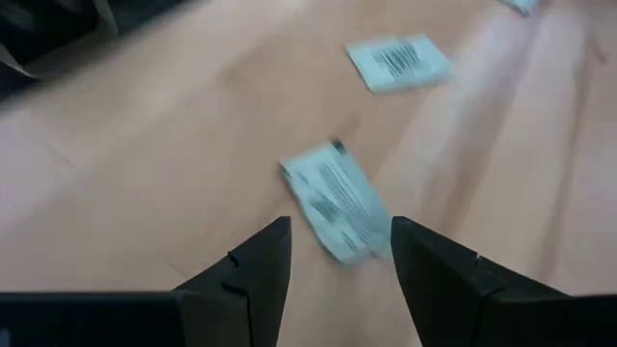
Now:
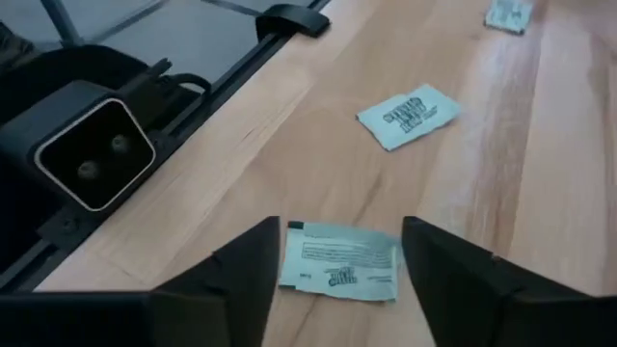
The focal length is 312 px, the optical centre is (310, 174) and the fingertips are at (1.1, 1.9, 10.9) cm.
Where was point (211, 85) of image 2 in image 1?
out of view
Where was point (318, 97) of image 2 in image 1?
[310, 20]
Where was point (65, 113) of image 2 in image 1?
out of view
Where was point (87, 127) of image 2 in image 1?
out of view
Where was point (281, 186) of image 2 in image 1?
[256, 101]
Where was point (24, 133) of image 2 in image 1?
out of view
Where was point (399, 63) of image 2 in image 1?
[401, 7]
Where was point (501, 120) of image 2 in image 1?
[487, 92]
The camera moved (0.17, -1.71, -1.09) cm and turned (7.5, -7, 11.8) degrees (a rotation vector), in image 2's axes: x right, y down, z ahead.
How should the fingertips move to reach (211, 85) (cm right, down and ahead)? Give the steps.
In image 1: out of view, so can't triangulate
Depth by eye ≈ 21.6 cm
Right of the camera = (x - centre x) · depth / focal length = (211 - 310) · 21.6 / 312 = -6.9 cm
Down from the camera = (y - centre y) · depth / focal length = (85 - 174) · 21.6 / 312 = -6.2 cm
Offset = (right, down, depth) - fingertips = (-6.9, -6.2, 21.6) - (1.1, 1.9, 10.9) = (-8.0, -8.1, 10.7) cm
Is that point where the fingertips would close? no
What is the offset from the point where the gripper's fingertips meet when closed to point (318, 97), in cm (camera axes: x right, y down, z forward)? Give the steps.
In image 1: (310, 20)
Lens distortion: small
With the camera's turn undone = (310, 20) rotated by (-7.5, 7, -11.8) degrees = (321, 67)
Parallax in y = 67 - 97 = -30 px
Pixels from centre = 67 - 174 = -107 px
Depth = (focal length · move down - pixels from centre · move ahead) / parallax = (312 · (-1.71) - (-107) · (-1.09)) / (-30) = (-533.52 - 116.63) / (-30) = -650.15 / (-30) = 21.7 cm
Right of the camera = (x - centre x) · depth / focal length = (318 - 310) · 21.7 / 312 = 0.6 cm
Down from the camera = (y - centre y) · depth / focal length = (97 - 174) · 21.7 / 312 = -5.4 cm
Offset = (right, down, depth) - fingertips = (0.6, -5.4, 21.7) - (1.1, 1.9, 10.9) = (-0.5, -7.3, 10.8) cm
Is that point where the fingertips would close? no
